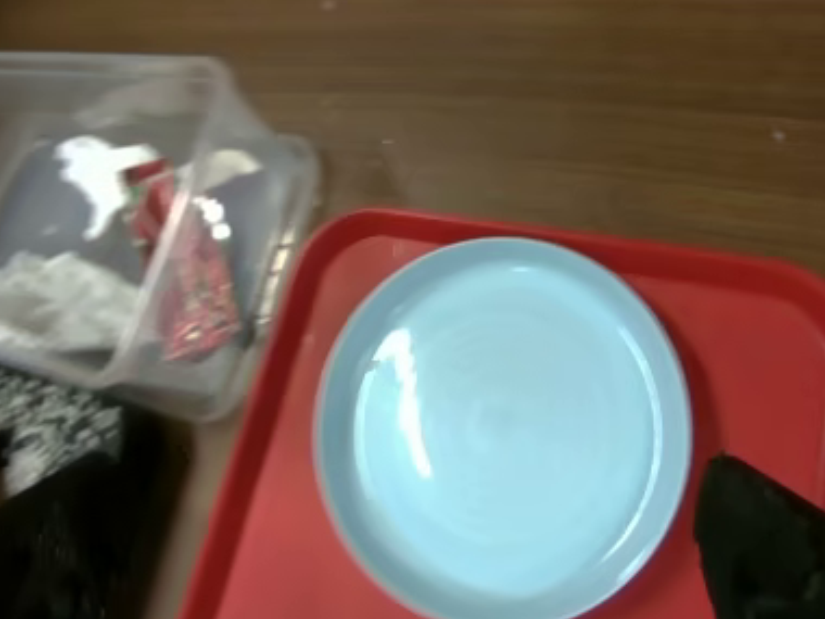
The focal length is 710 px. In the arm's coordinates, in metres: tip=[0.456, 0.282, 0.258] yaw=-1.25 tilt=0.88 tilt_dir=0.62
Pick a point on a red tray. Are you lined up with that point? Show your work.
Red tray: pixel (767, 329)
Spot straight below the gripper: (610, 516)
Error right in the picture ≈ 0.080 m
Error up in the picture ≈ 0.081 m
Picture right, in the arm's axes = (cos(yaw), sin(yaw)) = (cos(-1.25), sin(-1.25)) = (0.315, -0.949)
Picture up, in the arm's axes = (-sin(yaw), cos(yaw)) = (0.949, 0.315)
Move = error right × picture right + error up × picture up = 0.080 × (0.315, -0.949) + 0.081 × (0.949, 0.315) = (0.102, -0.050) m
Goal = tip + move = (0.456, 0.282) + (0.102, -0.050) = (0.558, 0.232) m
Distance to move = √(0.102² + (-0.050)²) = 0.114 m
Lined up (within 0.02 m)? 0.114 ≥ 0.02, so no
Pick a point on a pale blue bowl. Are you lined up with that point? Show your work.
Pale blue bowl: pixel (506, 411)
Spot straight below the gripper: (610, 516)
Error right in the picture ≈ -0.046 m
Error up in the picture ≈ 0.050 m
Picture right, in the arm's axes = (cos(yaw), sin(yaw)) = (cos(-1.25), sin(-1.25)) = (0.315, -0.949)
Picture up, in the arm's axes = (-sin(yaw), cos(yaw)) = (0.949, 0.315)
Move = error right × picture right + error up × picture up = -0.046 × (0.315, -0.949) + 0.050 × (0.949, 0.315) = (0.033, 0.059) m
Goal = tip + move = (0.456, 0.282) + (0.033, 0.059) = (0.489, 0.341) m
Distance to move = √(0.033² + 0.059²) = 0.068 m
Lined up (within 0.02 m)? 0.068 ≥ 0.02, so no
